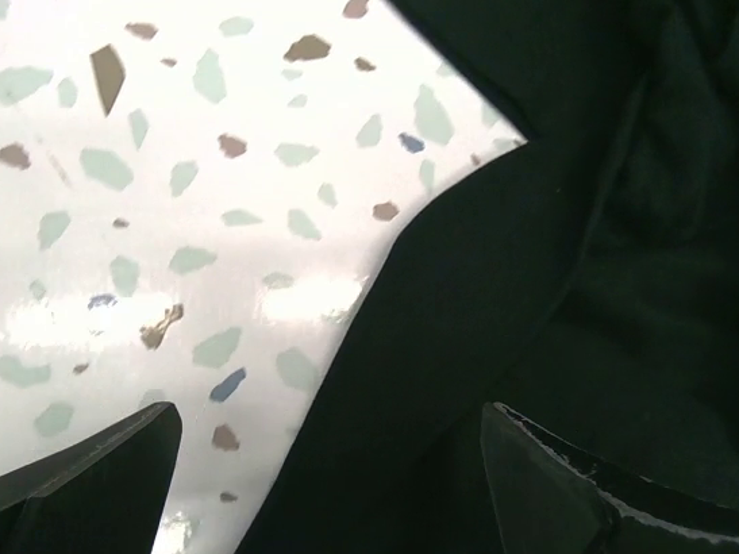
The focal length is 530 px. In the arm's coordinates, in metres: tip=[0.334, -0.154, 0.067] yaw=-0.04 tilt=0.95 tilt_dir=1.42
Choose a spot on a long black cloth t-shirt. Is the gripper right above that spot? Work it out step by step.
Long black cloth t-shirt: pixel (581, 287)
Spot straight below the gripper: (313, 406)
Offset right in the picture ≈ 0.105 m
Offset up in the picture ≈ 0.046 m
Picture right, in the arm's axes = (cos(yaw), sin(yaw)) = (cos(-0.04), sin(-0.04)) = (0.999, -0.040)
Picture up, in the arm's axes = (-sin(yaw), cos(yaw)) = (0.040, 0.999)
Move = offset right × picture right + offset up × picture up = 0.105 × (0.999, -0.040) + 0.046 × (0.040, 0.999) = (0.107, 0.042) m
Target = tip + move = (0.334, -0.154) + (0.107, 0.042) = (0.441, -0.112) m
Distance to move = √(0.107² + 0.042²) = 0.115 m
Lined up (within 0.02 m)? 0.115 ≥ 0.02, so no
